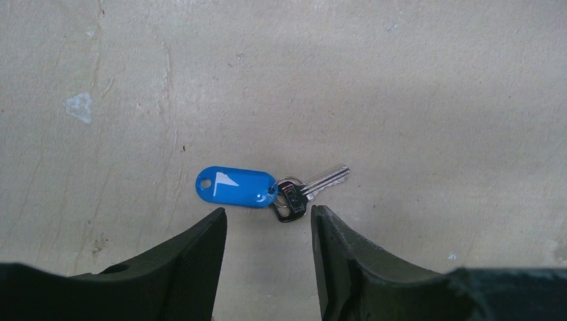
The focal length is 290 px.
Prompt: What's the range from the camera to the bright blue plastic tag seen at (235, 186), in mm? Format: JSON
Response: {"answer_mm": 171}

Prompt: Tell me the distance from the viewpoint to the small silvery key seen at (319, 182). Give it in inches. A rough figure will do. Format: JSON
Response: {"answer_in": 7}

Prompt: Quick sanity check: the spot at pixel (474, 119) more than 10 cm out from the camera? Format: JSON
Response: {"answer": true}

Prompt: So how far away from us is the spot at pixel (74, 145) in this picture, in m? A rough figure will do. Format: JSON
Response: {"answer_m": 0.17}

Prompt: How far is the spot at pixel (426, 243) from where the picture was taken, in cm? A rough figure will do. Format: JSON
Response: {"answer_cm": 19}

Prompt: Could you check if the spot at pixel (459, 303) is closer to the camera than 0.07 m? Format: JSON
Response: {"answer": true}

